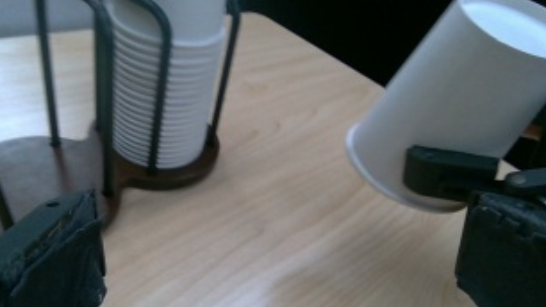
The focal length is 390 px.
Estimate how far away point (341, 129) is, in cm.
42.4
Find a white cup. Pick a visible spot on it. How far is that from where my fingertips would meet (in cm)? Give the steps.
Where the fingertips would meet: at (273, 225), depth: about 11.4 cm
White cup: at (473, 84), depth: about 16.8 cm
Ahead = object depth - fingertip depth = 16.8 - 11.4 = 5.4 cm
Right of the fingertips: about 9.2 cm
Down from the fingertips: about -5.8 cm
Total distance = sqrt(ahead^2 + right^2 + down^2) = sqrt(5.4^2 + 9.2^2 + (-5.8)^2) = 12.1 cm
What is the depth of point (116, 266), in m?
0.240
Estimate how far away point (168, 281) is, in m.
0.241
